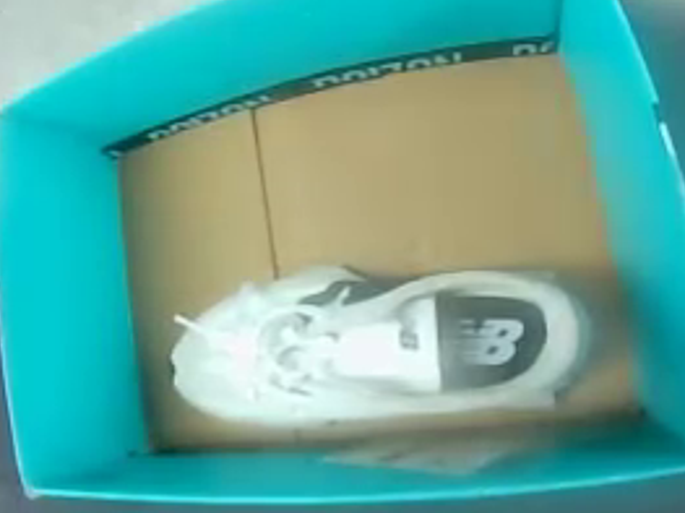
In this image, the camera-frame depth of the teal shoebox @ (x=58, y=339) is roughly 0.36 m.
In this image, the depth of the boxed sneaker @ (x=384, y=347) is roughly 0.31 m.
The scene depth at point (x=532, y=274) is 0.37 m.
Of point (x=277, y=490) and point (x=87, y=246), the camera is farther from point (x=87, y=246).
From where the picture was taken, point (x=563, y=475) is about 0.22 m away.
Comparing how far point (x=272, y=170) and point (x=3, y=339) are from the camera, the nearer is point (x=3, y=339).
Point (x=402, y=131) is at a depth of 0.41 m.
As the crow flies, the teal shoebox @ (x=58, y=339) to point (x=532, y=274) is 0.35 m.
